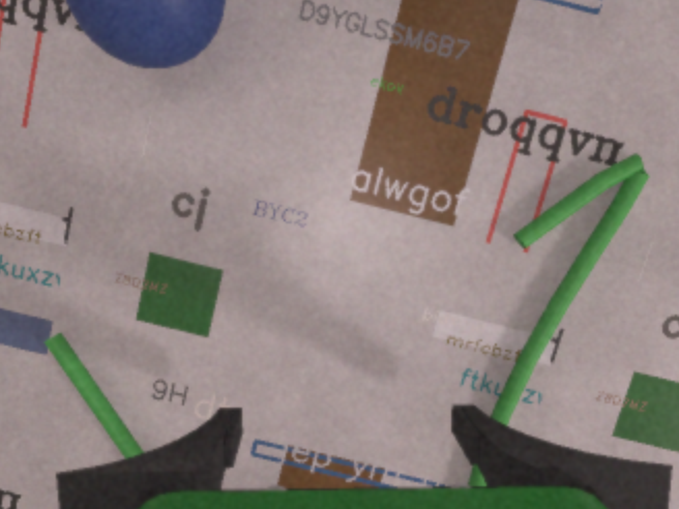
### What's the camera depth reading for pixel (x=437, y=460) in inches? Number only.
6.6

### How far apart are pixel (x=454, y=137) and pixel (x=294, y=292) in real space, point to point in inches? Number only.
2.7

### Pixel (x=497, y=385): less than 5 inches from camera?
nope

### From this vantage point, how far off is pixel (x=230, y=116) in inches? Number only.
6.0

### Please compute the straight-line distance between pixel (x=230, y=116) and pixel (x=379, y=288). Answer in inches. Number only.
2.7

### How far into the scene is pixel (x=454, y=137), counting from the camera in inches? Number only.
6.2

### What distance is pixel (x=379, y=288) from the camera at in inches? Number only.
6.3

